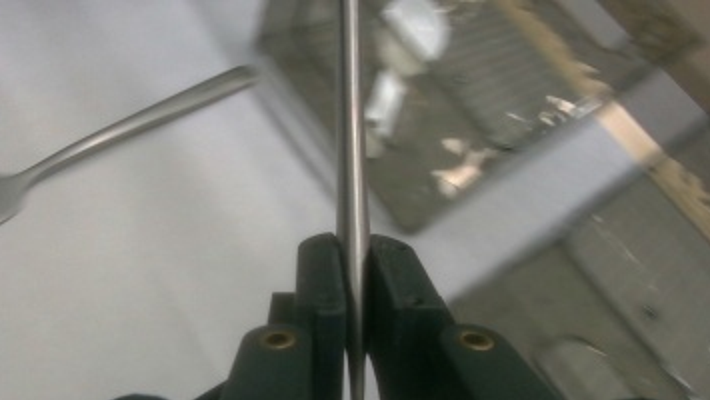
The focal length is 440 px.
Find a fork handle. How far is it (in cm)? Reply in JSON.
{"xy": [231, 83], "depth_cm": 23.2}
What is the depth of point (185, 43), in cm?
23.9
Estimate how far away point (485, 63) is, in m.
0.328
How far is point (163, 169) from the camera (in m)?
0.200
